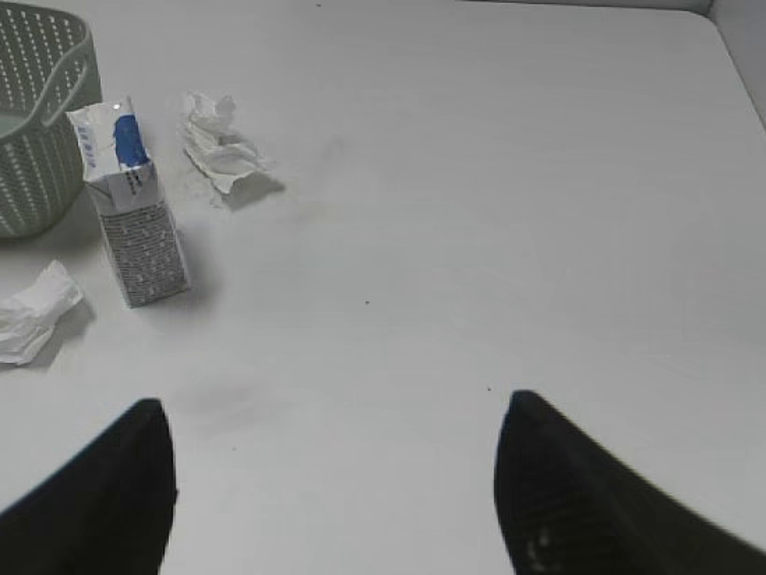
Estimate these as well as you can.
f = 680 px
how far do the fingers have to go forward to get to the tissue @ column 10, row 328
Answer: 271 mm
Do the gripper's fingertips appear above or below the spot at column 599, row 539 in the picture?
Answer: Above
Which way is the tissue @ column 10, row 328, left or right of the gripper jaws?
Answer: Left
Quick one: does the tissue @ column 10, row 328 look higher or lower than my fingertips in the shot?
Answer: Higher
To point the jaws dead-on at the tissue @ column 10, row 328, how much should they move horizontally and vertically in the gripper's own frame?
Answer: 189 mm left, 105 mm down
